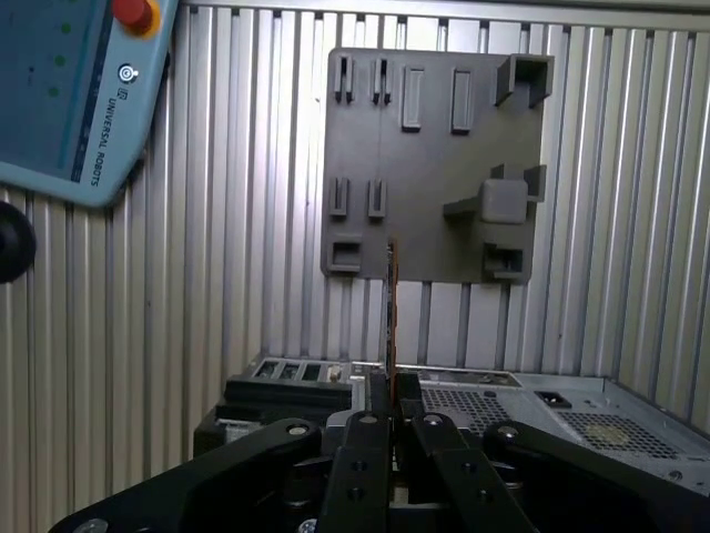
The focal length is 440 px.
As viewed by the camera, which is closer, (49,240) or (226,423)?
(226,423)

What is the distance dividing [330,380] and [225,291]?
14.1 cm

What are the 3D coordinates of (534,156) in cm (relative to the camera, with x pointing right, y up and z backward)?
(17.1, 11.0, -41.8)

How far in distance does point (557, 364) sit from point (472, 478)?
40.1 cm

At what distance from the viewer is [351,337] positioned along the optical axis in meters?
0.44

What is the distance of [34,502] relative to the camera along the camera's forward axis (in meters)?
0.46

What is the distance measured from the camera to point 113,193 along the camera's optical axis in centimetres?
39.7

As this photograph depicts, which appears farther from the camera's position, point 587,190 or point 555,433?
point 587,190

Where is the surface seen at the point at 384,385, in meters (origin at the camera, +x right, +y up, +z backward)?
(0.010, -0.040, -0.154)

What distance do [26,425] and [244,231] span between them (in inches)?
12.00

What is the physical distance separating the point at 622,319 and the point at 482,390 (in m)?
0.18

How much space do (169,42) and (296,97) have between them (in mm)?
119

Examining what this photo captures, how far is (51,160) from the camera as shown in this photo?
392mm

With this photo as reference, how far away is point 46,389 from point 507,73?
0.54 meters

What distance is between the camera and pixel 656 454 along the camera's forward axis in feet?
0.98

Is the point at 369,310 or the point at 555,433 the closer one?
the point at 555,433

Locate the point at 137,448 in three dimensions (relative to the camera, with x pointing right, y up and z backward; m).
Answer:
(-0.226, -0.182, -0.448)

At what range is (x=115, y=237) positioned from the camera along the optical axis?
1.407ft

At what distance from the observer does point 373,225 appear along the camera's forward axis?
1.386ft

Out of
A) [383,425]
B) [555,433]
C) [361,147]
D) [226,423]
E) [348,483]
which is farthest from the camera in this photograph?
[361,147]

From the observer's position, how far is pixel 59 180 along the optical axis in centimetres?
39.2

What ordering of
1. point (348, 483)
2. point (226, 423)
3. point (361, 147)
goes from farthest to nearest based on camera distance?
point (361, 147)
point (226, 423)
point (348, 483)

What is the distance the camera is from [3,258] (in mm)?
423
